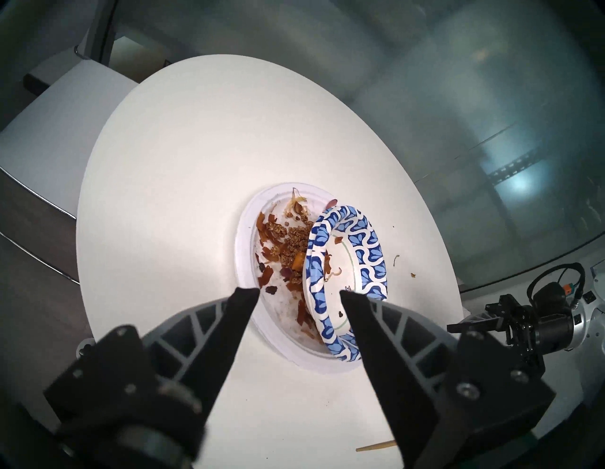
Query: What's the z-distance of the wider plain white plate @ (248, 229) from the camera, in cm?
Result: 25.4 centimetres
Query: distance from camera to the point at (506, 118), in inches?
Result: 27.2 inches
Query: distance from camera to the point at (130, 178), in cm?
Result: 21.1 centimetres
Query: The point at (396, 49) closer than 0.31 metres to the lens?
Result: nope
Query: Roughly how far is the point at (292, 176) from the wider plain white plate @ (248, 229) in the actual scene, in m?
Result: 0.157 metres
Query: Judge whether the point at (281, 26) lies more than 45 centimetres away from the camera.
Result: yep
